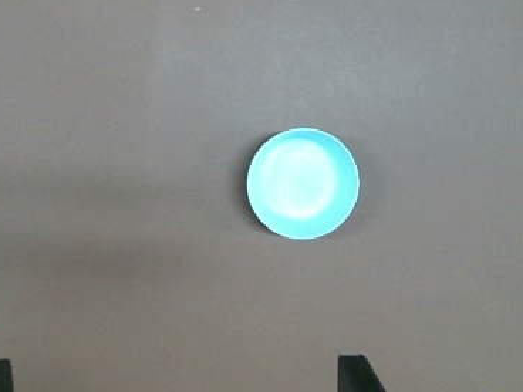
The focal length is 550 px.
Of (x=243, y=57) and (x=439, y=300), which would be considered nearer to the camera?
(x=243, y=57)

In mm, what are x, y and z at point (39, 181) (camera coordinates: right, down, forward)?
(-253, -17, 606)

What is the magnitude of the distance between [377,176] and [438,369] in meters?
0.241

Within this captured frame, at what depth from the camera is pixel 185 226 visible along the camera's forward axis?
62.7 cm

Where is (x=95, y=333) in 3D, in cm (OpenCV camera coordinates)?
(-19.4, 16.1, 63.7)

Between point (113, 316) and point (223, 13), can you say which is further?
point (113, 316)

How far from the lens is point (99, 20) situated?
23.02 inches

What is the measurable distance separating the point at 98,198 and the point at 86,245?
0.057m

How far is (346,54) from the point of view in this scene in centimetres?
61.3

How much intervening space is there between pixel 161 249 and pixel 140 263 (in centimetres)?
3.0

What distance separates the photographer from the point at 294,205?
0.629 m

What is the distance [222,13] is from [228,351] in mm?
387

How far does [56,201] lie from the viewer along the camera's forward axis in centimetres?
61.0

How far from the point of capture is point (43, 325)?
63.1 cm

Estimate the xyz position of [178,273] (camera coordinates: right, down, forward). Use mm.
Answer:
(-97, 89, 634)

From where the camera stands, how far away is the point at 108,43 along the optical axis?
0.589 metres

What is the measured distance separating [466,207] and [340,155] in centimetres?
16.4

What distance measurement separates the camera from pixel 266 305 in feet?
2.127

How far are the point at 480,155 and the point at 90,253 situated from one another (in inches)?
18.04

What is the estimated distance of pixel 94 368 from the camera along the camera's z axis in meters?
0.643
